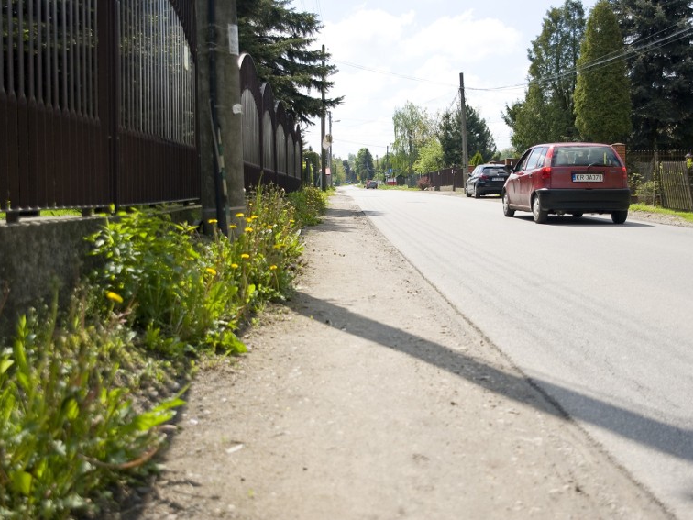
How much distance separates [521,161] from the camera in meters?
18.9

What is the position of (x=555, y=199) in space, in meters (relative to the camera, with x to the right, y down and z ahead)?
(4.43, -1.28, 16.43)

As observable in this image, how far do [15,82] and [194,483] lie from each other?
8.90 ft

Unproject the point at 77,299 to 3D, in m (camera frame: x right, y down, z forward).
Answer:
(-1.41, 0.21, 4.06)

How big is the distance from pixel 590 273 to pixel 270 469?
6387mm

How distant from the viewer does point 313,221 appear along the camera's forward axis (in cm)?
1673

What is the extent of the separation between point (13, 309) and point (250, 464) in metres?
1.64

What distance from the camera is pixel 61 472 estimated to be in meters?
2.61

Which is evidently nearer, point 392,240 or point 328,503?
point 328,503

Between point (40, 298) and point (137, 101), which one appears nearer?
point (40, 298)

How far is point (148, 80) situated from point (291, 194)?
9515 mm

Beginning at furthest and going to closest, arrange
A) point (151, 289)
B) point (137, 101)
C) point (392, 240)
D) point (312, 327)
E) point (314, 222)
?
point (314, 222) > point (392, 240) > point (137, 101) > point (312, 327) > point (151, 289)

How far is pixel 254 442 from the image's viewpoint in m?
3.46

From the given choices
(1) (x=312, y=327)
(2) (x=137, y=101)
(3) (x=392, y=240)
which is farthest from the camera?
(3) (x=392, y=240)

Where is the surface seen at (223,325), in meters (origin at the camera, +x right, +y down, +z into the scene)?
(-0.83, 0.44, 5.22)

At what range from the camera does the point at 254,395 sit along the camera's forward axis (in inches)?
163

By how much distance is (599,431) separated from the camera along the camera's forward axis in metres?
3.63

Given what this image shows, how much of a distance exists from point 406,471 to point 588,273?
6.16m

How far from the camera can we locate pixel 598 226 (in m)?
15.8

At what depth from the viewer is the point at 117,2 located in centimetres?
632

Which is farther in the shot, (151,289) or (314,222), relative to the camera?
(314,222)

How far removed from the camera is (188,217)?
862 centimetres

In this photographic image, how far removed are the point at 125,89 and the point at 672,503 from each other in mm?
5529
